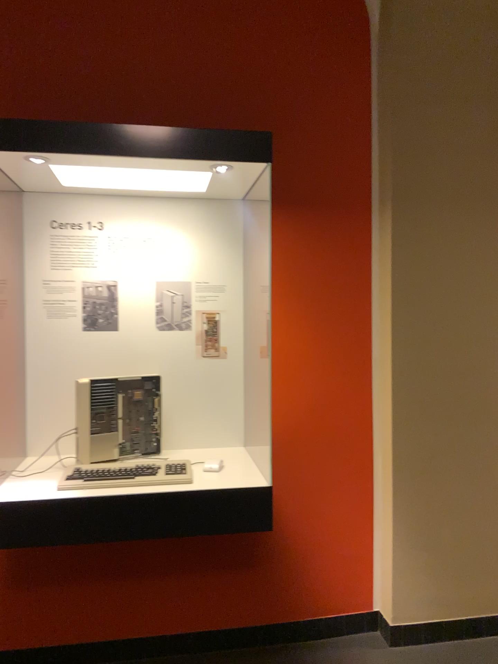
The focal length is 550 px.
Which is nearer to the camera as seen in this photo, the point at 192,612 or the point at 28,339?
the point at 28,339

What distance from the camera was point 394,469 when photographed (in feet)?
8.01

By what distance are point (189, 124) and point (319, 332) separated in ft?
3.49

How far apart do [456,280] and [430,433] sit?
0.69 m

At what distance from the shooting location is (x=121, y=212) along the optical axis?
5.78 ft

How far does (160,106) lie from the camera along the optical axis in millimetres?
2361

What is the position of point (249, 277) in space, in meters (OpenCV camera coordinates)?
(0.00, -0.16, 1.84)

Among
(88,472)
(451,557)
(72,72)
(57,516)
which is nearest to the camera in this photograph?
(57,516)

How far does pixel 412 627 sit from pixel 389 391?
1072 mm

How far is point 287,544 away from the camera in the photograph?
8.14 ft

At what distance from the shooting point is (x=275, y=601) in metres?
2.48

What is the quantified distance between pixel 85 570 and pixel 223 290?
1.38m

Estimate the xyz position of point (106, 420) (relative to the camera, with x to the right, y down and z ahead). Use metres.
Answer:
(-0.48, 0.32, 1.88)

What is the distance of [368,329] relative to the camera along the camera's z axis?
254cm

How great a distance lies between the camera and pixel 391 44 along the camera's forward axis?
8.12ft

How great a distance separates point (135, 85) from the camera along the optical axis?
2.34 m

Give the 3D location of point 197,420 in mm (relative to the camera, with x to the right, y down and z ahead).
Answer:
(-167, 313, 1818)

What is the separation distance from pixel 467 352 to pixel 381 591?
115 centimetres

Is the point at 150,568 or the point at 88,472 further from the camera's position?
the point at 150,568

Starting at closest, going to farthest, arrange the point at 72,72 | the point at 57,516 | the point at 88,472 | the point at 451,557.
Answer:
the point at 57,516
the point at 88,472
the point at 72,72
the point at 451,557

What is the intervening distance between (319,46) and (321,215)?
29.9 inches

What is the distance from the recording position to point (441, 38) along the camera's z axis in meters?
2.45

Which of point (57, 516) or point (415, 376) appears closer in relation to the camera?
point (57, 516)
